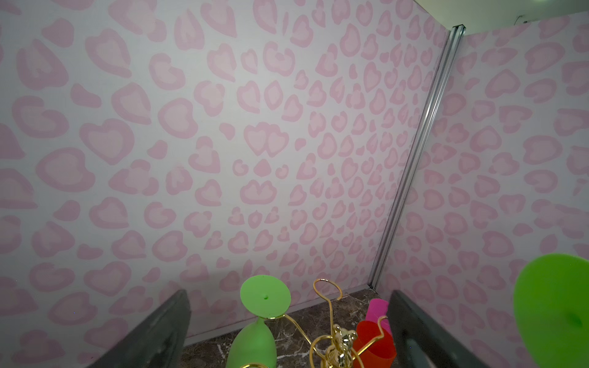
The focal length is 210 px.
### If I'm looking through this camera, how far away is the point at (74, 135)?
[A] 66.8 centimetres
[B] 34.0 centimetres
B

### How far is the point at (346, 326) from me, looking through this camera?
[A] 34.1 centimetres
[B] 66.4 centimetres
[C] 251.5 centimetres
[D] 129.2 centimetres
B

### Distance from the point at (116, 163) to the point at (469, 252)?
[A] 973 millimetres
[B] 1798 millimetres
A

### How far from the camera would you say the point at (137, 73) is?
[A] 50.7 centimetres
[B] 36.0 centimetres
B

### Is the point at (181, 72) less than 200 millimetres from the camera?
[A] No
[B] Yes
A

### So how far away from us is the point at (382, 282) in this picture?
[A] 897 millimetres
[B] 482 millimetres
A

